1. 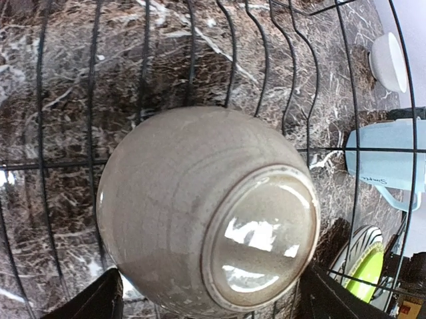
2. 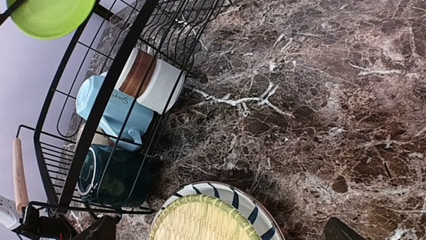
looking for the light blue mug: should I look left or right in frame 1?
right
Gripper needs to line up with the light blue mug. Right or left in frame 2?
left
